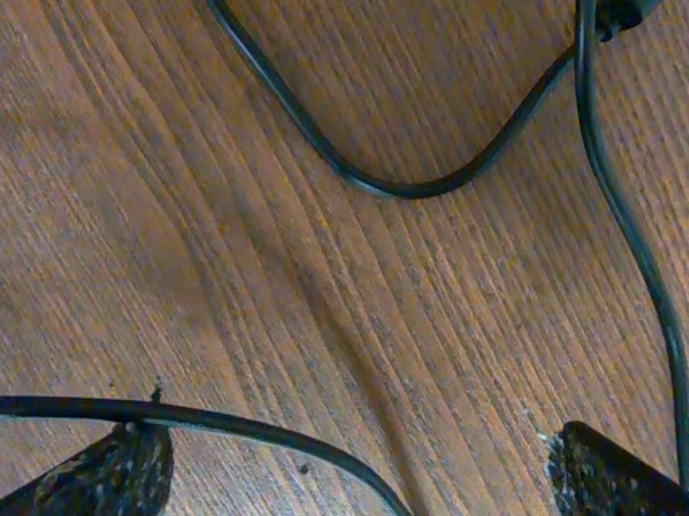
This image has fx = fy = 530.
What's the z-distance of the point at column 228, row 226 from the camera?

Roughly 12.1cm

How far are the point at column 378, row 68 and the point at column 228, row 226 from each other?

Roughly 5.0cm

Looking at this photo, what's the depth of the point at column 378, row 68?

Roughly 12.0cm

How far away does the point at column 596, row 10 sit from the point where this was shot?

Roughly 11.7cm

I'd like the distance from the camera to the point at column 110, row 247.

Roughly 12.0cm

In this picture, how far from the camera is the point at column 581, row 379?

Roughly 12.7cm

